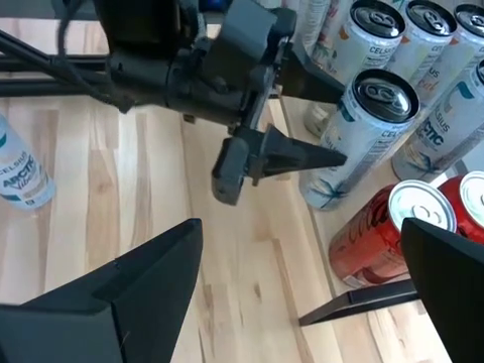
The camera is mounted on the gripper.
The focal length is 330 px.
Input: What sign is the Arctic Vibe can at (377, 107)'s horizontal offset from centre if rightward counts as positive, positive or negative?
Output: Positive.
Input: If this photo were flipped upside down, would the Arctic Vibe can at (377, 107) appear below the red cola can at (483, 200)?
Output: Yes.
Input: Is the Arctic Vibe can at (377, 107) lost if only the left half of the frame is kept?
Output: Yes.
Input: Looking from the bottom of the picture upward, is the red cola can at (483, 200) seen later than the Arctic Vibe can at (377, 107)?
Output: No.
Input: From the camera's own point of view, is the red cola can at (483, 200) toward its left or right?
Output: Right.
